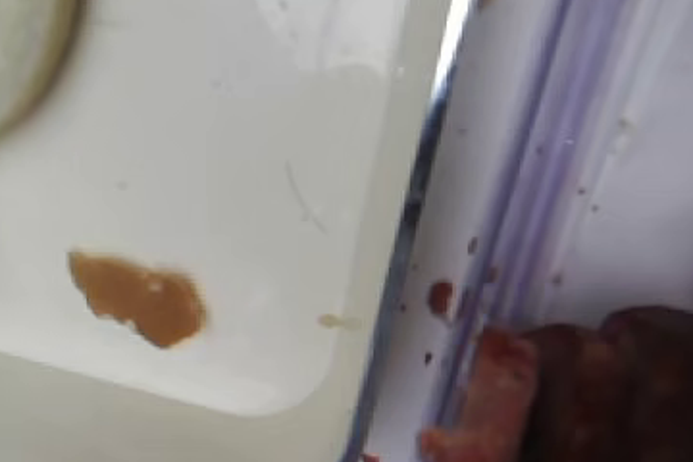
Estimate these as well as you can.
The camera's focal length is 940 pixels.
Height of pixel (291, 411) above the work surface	0.000 meters
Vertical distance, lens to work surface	0.152 meters
